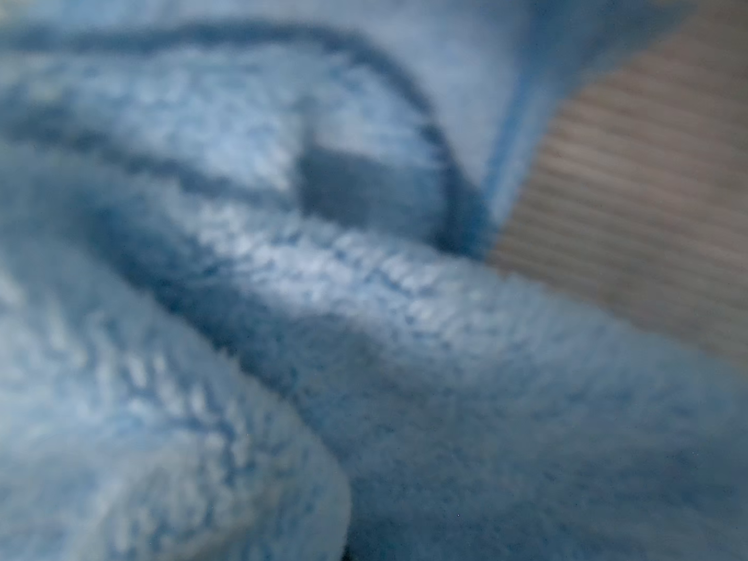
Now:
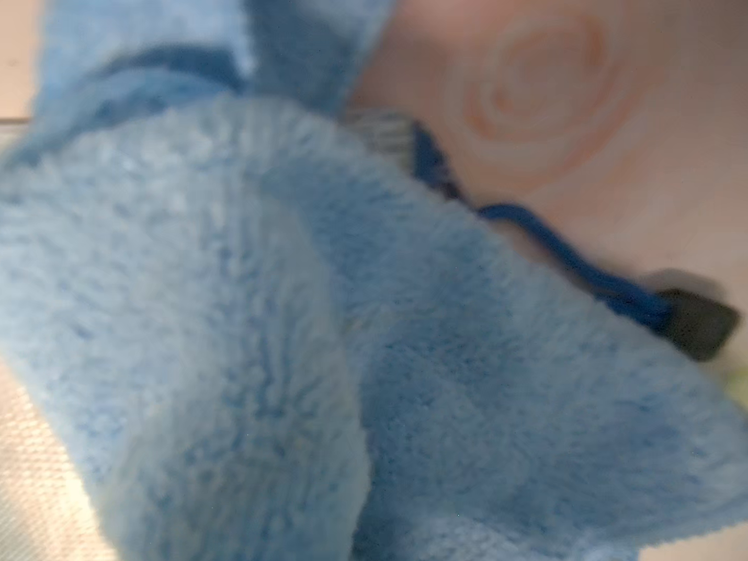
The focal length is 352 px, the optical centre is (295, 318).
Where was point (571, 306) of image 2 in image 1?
moved
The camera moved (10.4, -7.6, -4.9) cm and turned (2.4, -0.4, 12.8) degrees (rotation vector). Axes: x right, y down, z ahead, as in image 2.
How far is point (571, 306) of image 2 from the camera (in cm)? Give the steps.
Same point in image 1: it moved, so can't triangulate
Depth by eye: about 8.1 cm
